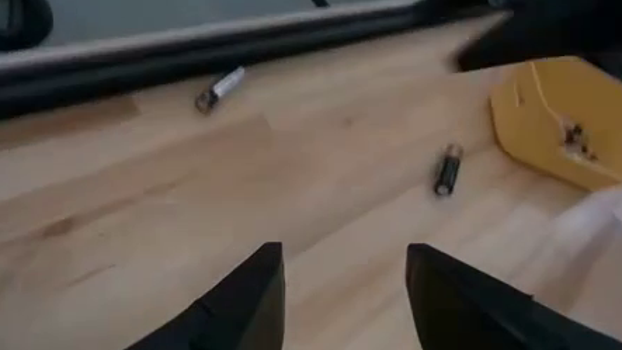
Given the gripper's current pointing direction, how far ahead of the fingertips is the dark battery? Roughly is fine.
The dark battery is 0.24 m ahead.

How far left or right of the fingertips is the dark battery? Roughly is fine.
Probably 0.10 m to the right.

